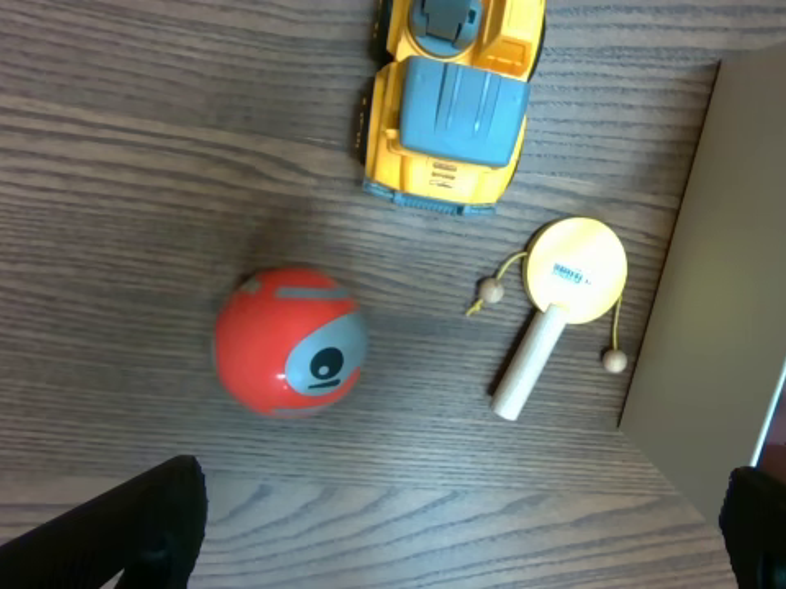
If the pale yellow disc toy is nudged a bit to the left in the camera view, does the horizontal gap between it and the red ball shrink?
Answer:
Yes
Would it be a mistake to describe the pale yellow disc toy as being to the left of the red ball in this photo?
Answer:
Yes
